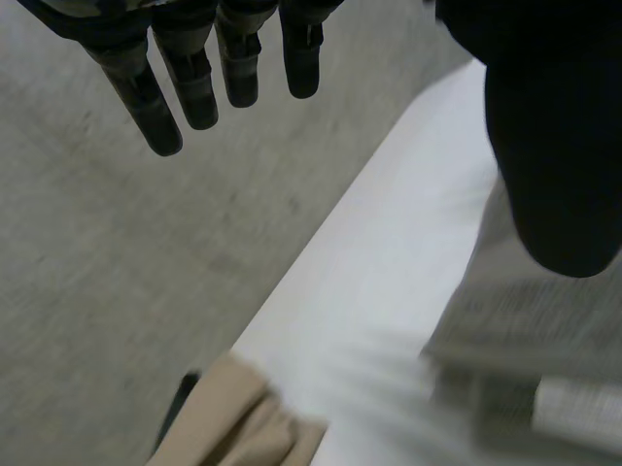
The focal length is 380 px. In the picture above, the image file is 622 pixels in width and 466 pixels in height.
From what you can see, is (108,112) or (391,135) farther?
(391,135)

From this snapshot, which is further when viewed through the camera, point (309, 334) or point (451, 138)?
point (451, 138)

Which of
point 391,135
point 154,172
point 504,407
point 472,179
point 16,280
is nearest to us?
point 504,407

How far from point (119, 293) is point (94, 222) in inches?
4.63

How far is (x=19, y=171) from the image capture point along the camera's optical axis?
0.556 metres

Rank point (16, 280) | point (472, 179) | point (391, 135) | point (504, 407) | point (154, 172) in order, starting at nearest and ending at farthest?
1. point (504, 407)
2. point (472, 179)
3. point (16, 280)
4. point (154, 172)
5. point (391, 135)

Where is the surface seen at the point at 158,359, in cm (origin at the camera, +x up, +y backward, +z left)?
(-20.0, -61.5, 24.8)

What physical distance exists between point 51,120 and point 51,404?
42.3cm

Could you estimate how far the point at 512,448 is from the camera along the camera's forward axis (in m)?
0.208

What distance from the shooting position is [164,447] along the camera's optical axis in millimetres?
356

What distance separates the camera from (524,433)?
0.683 feet

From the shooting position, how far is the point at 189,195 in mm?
664

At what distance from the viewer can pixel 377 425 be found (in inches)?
11.27

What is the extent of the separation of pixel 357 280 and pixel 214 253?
305 millimetres

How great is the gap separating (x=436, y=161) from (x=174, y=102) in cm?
45.5

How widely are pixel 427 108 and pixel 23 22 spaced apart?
0.709m

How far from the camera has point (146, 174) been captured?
635 millimetres

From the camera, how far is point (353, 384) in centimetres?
33.9

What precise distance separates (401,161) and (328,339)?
0.366m

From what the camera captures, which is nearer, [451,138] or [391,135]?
[451,138]

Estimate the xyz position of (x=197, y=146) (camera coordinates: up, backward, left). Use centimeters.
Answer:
(16.1, -68.0, 20.4)

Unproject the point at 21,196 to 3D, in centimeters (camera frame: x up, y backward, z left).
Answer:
(5.8, -55.4, 42.5)

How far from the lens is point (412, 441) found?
0.839ft
